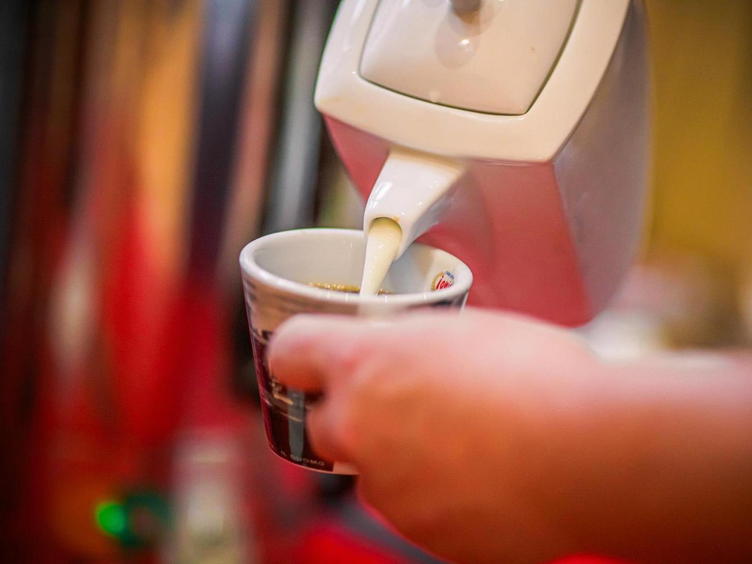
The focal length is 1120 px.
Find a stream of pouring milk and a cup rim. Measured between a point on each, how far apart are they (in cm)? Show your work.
Stream of pouring milk: at (379, 253), depth ≈ 39.5 cm
Cup rim: at (337, 295), depth ≈ 35.8 cm
Difference across the image ≈ 1.9 cm
Depth difference = 39.5 - 35.8 = 3.7 cm
Straight-line distance = sqrt(difference across the image^2 + depth difference^2) = sqrt(1.9^2 + 3.7^2) = 4.2 cm
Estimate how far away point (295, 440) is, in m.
0.383
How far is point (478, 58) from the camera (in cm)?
39.3
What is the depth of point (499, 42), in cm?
39.3
